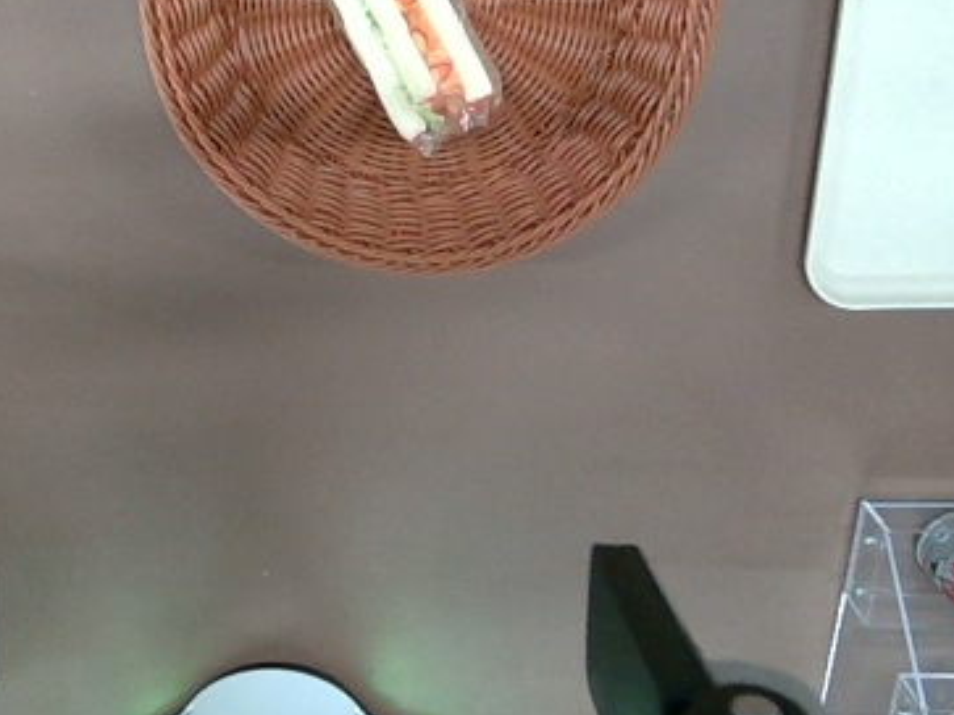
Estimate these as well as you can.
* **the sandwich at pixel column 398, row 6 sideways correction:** 1 inch to the right
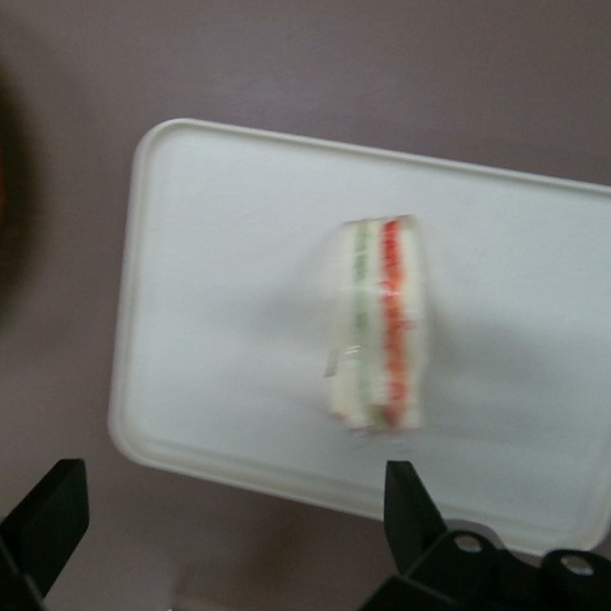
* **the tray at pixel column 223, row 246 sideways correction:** 1 inch to the left
